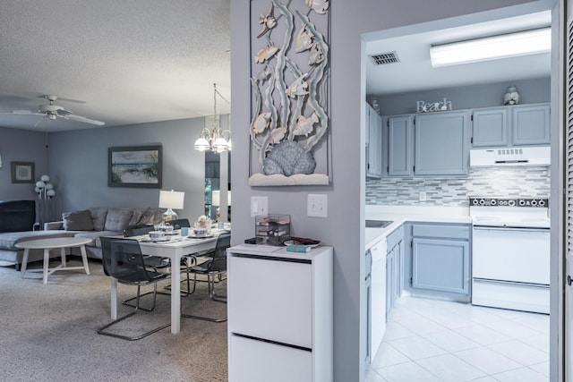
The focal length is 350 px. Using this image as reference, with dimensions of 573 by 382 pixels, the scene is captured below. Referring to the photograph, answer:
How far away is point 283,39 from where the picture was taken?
1876 mm

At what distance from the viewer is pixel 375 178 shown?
14.5 ft

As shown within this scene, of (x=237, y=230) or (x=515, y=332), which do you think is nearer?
(x=237, y=230)

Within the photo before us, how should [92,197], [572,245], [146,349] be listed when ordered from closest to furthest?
[572,245], [146,349], [92,197]

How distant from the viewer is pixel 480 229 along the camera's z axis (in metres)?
3.58

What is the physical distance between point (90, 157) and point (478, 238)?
22.7ft

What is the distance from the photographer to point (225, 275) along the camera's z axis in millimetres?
4973

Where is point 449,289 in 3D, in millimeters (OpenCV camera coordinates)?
(1757, 1059, 3721)

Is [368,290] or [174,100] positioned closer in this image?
[368,290]

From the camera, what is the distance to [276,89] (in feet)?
6.20

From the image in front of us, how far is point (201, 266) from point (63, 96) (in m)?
2.99

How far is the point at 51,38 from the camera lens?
2713mm

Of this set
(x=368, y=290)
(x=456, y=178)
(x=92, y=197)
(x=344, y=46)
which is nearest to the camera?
(x=344, y=46)

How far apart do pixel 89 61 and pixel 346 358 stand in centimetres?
329

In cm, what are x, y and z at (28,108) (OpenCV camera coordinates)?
(-393, -125, 527)

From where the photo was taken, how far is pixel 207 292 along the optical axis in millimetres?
4012

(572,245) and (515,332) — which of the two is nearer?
(572,245)

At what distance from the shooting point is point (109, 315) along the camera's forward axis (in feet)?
10.7

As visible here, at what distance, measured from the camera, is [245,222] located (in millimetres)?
1991

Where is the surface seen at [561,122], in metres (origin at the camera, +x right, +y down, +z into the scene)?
(1.14, -0.29, 1.43)

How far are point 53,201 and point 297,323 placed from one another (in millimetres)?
7808

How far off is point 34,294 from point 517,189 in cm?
562

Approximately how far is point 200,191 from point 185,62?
113 inches
